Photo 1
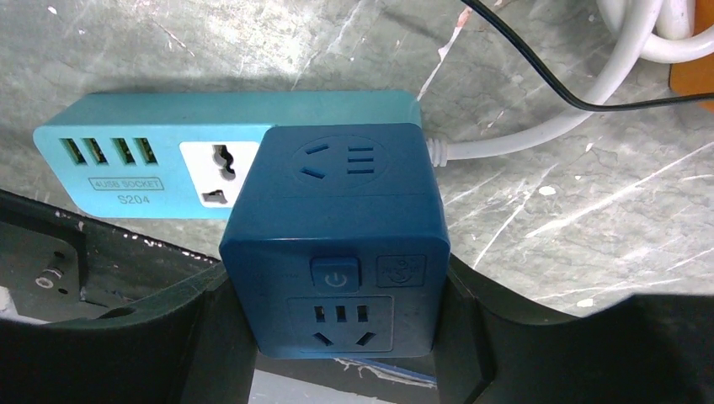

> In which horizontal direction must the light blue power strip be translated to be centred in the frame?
Right
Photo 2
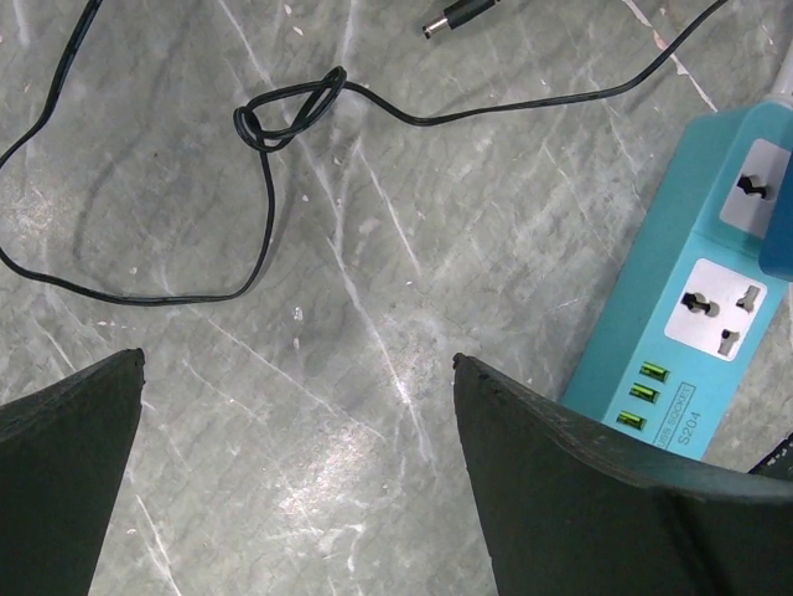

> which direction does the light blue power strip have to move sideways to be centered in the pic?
Left
